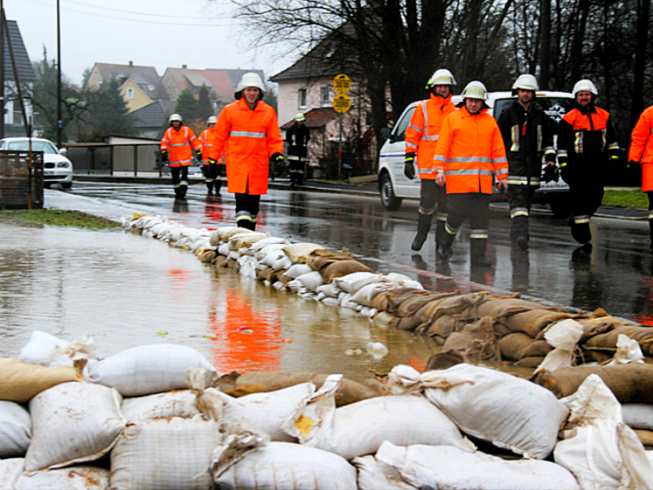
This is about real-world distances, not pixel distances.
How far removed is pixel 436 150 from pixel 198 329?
413 centimetres

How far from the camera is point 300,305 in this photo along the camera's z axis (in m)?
6.28

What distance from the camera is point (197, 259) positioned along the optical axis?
8.65 m

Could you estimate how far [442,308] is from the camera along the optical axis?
5.03 meters

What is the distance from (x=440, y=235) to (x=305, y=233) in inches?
106

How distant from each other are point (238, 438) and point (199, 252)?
606 cm

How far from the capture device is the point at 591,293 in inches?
275

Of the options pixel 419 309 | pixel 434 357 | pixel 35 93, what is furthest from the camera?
pixel 35 93

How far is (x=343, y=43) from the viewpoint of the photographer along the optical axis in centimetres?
2558

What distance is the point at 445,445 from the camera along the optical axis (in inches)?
117

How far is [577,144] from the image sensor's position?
939 cm

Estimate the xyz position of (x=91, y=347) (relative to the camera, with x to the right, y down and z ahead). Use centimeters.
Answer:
(-92, 40, 339)

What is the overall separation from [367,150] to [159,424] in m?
27.2

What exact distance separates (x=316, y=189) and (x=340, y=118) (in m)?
3.06

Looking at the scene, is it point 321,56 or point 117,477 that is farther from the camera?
point 321,56

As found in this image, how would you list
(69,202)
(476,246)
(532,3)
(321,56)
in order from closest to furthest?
(476,246) < (69,202) < (321,56) < (532,3)

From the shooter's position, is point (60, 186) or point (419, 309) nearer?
point (419, 309)

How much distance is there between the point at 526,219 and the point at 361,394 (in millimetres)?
6837

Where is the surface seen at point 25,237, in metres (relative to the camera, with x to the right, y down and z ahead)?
(-3.52, -0.09, 10.10)

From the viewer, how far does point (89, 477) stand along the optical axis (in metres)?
2.71

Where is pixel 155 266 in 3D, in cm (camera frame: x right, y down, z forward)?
(-158, 20, 798)

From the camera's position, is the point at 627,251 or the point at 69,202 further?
the point at 69,202

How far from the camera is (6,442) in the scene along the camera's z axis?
9.28ft
